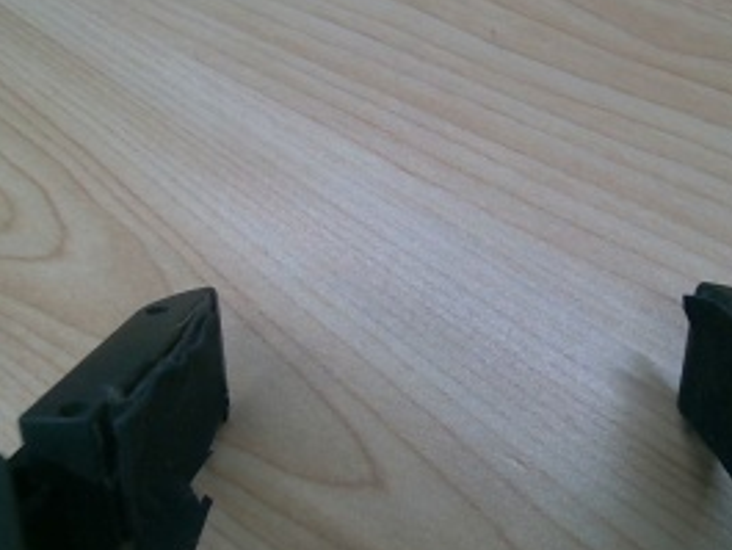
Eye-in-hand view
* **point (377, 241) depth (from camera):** 5 in
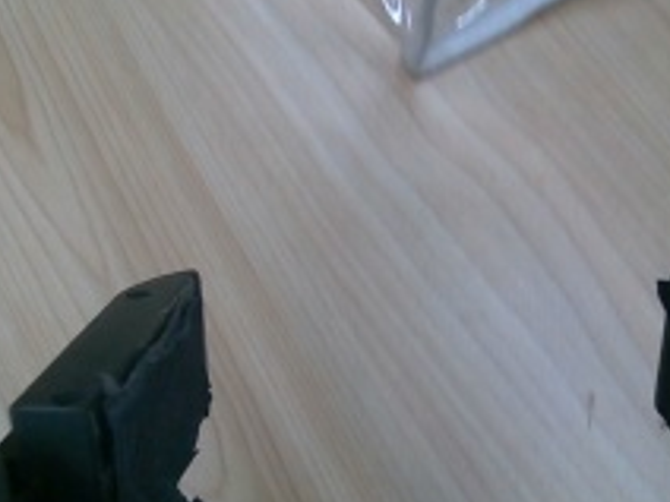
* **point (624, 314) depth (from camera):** 8 in
